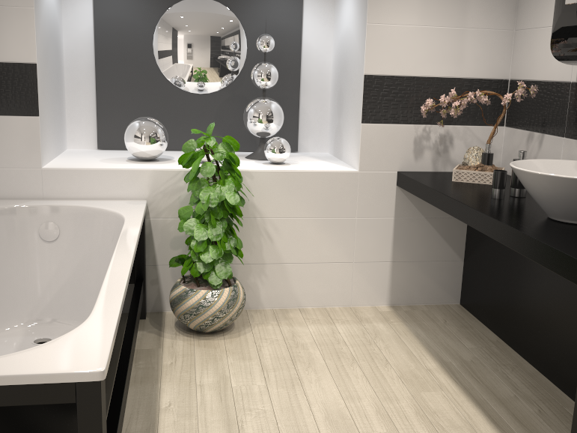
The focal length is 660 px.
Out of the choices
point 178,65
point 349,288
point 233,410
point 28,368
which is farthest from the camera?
point 178,65

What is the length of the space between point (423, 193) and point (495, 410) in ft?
3.84

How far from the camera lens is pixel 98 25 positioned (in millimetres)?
4279

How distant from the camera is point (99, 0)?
4.25m

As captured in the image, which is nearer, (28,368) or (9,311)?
(28,368)

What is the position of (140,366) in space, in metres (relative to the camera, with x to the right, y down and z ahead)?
(-0.71, 0.72, 3.20)

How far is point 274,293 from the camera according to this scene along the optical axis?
4.00 meters

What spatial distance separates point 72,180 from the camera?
12.0 feet

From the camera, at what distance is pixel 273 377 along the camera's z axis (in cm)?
312

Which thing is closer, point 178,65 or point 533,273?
point 533,273

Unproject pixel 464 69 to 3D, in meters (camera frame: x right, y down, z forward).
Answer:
(1.03, -0.86, 3.88)

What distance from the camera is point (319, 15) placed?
14.8 ft

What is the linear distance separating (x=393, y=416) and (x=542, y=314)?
98 centimetres

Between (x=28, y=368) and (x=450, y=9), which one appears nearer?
(x=28, y=368)

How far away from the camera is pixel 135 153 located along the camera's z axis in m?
3.95

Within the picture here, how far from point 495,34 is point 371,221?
51.6 inches

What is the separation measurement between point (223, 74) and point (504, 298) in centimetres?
229

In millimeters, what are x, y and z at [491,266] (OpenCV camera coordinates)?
(1158, 284, 3779)

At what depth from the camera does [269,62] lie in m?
4.50

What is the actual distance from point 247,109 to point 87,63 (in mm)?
1109

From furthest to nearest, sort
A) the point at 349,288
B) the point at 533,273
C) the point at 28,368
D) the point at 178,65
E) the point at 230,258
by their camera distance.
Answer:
the point at 178,65 > the point at 349,288 > the point at 230,258 > the point at 533,273 > the point at 28,368

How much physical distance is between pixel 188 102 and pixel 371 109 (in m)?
1.33

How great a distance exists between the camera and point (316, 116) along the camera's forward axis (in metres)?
4.66
